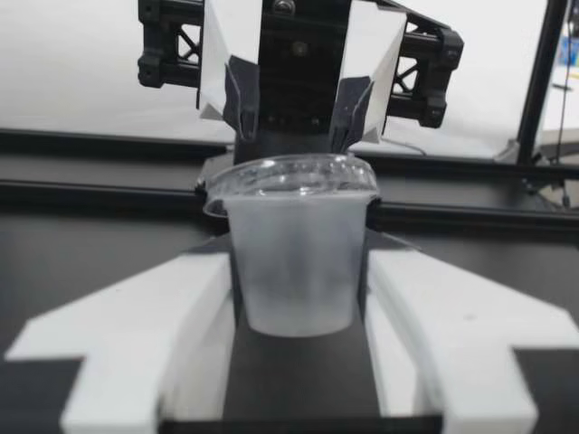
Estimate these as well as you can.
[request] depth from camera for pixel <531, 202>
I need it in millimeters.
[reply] Seen from the camera, pixel <531, 202> lies at a depth of 675 mm.
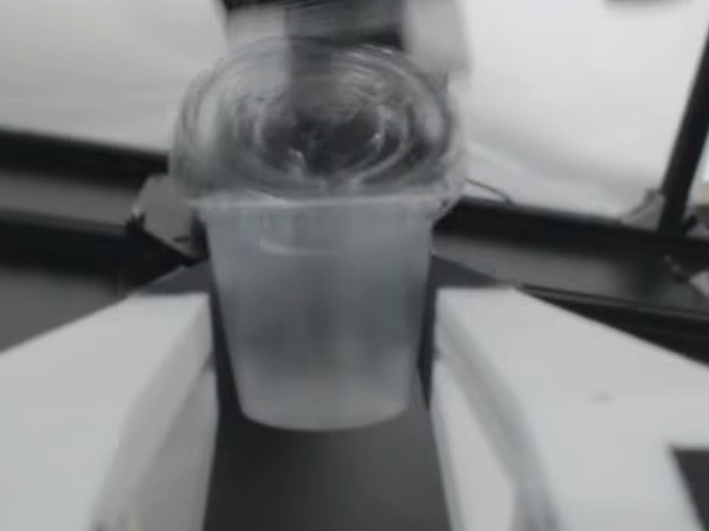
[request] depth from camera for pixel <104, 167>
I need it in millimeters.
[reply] Seen from the camera, pixel <104, 167> lies at a depth of 710 mm.
